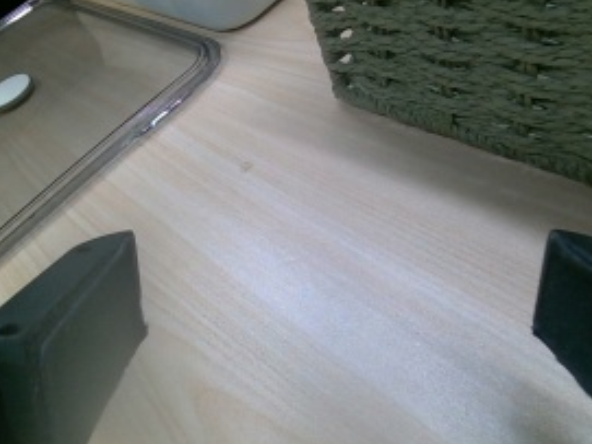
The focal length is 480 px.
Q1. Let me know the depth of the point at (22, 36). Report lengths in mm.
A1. 413 millimeters

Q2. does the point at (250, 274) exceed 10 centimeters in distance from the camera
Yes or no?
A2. Yes

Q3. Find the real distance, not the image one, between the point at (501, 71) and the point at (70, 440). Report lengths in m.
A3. 0.145 meters

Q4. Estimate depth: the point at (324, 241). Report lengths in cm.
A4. 17.4 centimeters

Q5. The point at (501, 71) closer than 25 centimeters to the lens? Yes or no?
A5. Yes

